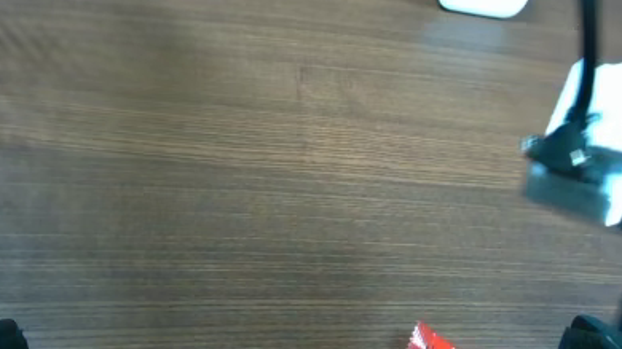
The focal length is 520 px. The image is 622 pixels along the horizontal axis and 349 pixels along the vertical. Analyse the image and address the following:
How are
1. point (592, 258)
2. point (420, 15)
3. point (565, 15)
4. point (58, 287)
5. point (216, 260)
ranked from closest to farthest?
point (58, 287)
point (216, 260)
point (592, 258)
point (420, 15)
point (565, 15)

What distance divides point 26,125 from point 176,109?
8.3 cm

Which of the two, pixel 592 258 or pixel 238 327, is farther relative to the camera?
pixel 592 258

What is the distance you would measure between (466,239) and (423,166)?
2.21 inches

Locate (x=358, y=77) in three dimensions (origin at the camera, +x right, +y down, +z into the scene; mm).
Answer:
(34, -71, 377)

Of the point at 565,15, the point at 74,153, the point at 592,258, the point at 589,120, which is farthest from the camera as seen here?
the point at 565,15

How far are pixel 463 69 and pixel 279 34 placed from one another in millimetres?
149

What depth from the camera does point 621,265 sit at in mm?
312

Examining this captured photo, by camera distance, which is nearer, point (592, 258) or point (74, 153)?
point (74, 153)

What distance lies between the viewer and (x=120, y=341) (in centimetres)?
21.7

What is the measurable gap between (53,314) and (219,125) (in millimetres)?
142

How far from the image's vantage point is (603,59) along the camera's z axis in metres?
0.477

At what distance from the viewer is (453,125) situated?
36.4 cm

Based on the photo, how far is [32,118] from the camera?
285 mm

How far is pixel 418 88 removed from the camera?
384mm

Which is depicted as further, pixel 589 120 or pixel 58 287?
pixel 58 287

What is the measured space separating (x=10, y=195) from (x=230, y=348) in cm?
13.3

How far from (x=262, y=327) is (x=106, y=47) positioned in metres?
0.217

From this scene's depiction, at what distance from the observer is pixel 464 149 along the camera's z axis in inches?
13.78

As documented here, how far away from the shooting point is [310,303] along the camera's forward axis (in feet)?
0.819

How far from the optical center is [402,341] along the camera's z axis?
0.248 metres

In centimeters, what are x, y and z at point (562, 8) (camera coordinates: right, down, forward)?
(25.7, -17.0, 53.0)

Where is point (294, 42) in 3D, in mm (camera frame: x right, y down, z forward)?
(-13, -100, 388)
